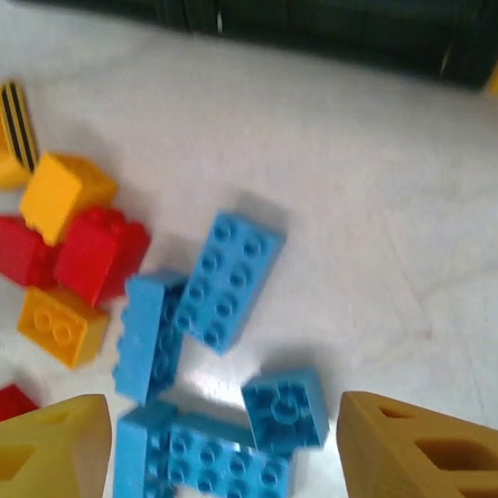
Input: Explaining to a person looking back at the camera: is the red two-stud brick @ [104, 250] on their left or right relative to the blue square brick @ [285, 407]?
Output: right
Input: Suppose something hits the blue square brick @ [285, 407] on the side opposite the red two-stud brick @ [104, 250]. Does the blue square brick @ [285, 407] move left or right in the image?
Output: left
